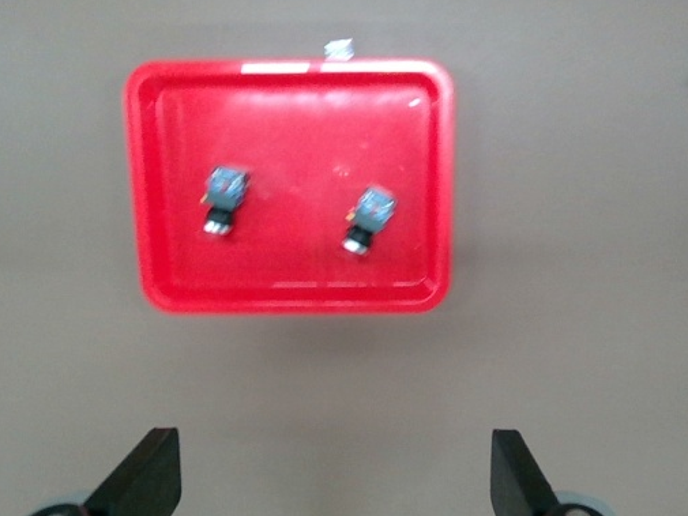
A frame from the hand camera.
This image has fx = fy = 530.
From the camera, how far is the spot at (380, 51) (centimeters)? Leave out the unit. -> 53.8
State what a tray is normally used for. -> Holding or carrying items
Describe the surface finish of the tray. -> Smooth and glossy
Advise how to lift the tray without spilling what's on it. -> Keep it level
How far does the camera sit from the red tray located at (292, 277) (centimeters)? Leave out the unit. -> 59.6
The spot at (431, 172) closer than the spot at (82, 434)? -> Yes
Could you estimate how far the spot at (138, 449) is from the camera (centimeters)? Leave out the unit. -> 14.1
